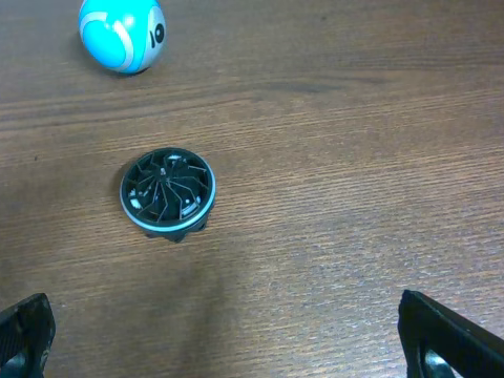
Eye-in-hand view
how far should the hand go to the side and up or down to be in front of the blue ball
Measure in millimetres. 62 left and 76 up
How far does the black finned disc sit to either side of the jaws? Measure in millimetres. 27 left
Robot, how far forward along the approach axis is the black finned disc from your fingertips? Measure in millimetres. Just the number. 94
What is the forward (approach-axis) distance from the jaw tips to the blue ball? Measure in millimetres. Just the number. 170
